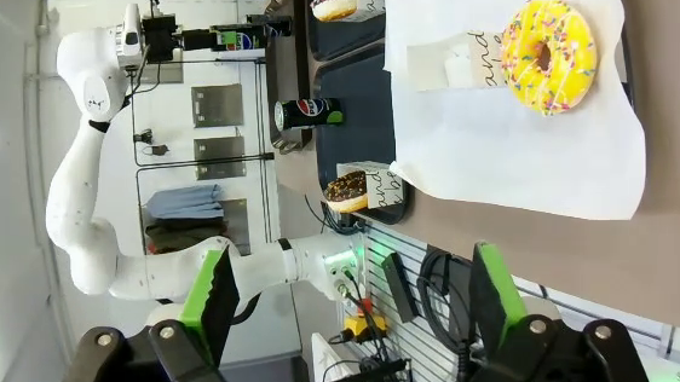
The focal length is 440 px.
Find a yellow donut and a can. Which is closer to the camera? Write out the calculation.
Yellow donut: at (549, 32), depth: about 29.5 cm
Can: at (297, 114), depth: about 76.1 cm
Compare the depths: 29.5 < 76.1
Closer: yellow donut
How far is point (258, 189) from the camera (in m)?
3.255
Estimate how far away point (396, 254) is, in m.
0.848
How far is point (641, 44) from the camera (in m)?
0.259
